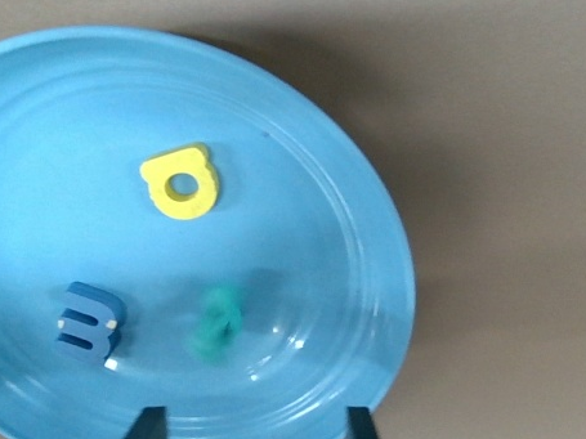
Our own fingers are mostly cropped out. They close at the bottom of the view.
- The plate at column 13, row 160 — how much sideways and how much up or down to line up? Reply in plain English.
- Depth aside, aligning with the plate at column 13, row 160 needs a move of 8.6 cm left and 9.0 cm up.
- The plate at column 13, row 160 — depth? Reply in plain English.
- From the viewpoint of this photo, the plate at column 13, row 160 is 17.5 cm away.
